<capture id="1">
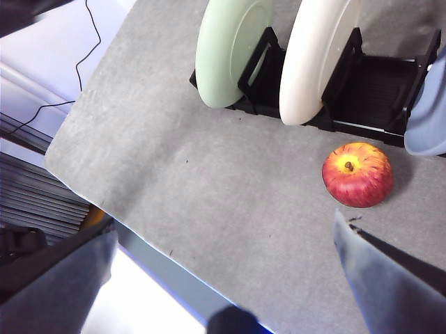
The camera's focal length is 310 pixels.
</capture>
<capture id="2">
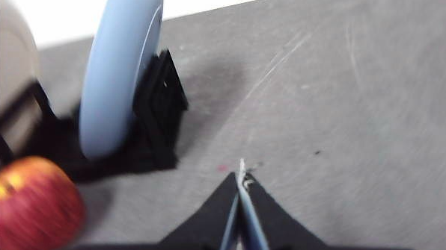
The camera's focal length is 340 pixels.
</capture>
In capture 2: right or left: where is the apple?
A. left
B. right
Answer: A
